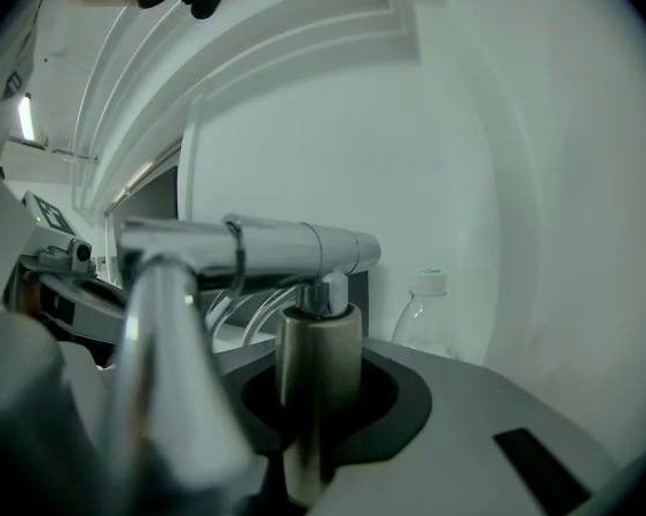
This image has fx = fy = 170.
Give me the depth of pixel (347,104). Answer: about 37.7 cm
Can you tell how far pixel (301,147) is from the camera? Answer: about 42.8 cm
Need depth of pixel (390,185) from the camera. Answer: about 37.8 cm
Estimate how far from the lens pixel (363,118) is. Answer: about 37.2 cm
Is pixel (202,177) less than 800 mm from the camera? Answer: yes
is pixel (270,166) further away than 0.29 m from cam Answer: yes
